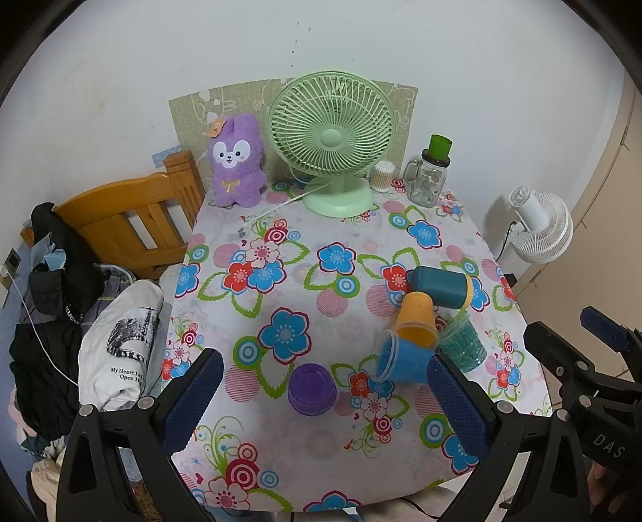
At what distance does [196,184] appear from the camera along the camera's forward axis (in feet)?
1.78

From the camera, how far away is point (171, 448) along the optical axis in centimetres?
5.6

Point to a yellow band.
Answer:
(469, 291)

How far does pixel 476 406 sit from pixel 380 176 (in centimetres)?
60.1

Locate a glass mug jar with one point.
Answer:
[429, 180]

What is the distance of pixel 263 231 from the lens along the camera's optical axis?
20.47 inches

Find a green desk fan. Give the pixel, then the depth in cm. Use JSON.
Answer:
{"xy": [330, 138], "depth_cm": 34.7}

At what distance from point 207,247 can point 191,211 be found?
20.7 centimetres

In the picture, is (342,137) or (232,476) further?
(342,137)

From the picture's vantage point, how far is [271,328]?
0.39 metres

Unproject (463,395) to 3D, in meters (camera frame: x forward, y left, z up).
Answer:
(0.074, -0.052, -0.043)

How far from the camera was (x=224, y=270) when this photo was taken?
0.46m

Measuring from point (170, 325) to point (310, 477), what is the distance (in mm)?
347

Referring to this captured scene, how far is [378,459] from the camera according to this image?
0.906ft

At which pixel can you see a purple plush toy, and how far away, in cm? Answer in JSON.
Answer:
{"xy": [237, 160], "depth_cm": 47.7}

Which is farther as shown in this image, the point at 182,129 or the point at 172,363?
the point at 182,129

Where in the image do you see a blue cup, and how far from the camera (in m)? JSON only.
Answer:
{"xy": [403, 359], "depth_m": 0.299}

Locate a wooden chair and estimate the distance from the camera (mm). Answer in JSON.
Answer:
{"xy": [128, 221], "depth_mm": 610}

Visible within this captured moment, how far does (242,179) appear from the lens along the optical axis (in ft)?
1.65

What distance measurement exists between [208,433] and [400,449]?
284 millimetres

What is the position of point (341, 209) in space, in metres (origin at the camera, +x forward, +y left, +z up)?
(0.541, -0.041, 0.158)

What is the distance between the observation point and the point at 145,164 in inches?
19.36
